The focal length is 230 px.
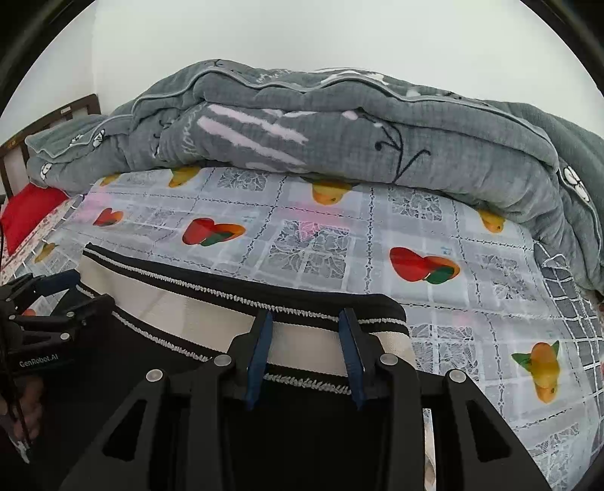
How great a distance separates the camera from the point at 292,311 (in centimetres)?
12.4

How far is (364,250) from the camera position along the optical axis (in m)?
0.234

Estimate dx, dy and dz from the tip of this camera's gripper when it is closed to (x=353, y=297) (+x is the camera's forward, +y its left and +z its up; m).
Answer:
(-0.001, -0.026, 0.014)

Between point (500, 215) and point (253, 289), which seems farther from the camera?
point (500, 215)

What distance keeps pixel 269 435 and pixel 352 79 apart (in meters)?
0.362

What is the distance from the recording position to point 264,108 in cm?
27.4

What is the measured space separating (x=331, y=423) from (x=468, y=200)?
31.8 cm

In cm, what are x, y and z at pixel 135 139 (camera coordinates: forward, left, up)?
(36.0, 37.7, 26.1)

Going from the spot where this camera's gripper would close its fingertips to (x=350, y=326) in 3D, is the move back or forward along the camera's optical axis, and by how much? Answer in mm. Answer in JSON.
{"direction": "back", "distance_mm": 30}

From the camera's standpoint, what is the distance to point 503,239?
0.768 feet

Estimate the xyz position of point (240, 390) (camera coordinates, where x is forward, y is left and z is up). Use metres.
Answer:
(0.065, 0.021, -0.043)

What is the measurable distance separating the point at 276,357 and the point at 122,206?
15.77 inches

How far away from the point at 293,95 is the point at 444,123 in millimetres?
200

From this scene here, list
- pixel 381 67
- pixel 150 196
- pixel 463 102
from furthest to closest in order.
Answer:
1. pixel 381 67
2. pixel 150 196
3. pixel 463 102

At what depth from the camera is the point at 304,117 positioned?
0.835 ft

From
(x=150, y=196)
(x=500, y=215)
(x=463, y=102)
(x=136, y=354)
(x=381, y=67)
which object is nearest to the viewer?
(x=136, y=354)

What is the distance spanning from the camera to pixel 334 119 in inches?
9.72

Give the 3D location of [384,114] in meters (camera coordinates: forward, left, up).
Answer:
(0.233, -0.094, 0.174)

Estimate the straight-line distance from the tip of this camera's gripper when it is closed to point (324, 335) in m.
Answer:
0.016

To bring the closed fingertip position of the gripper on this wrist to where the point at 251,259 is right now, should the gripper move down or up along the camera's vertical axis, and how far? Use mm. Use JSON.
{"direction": "up", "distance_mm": 35}

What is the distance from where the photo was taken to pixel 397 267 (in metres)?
0.217

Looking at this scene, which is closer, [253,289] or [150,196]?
[253,289]

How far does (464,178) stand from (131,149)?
2.056ft

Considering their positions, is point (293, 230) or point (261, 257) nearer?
point (261, 257)

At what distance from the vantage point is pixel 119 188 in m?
0.340

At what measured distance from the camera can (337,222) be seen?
0.267 m

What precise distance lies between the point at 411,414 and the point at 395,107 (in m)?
0.297
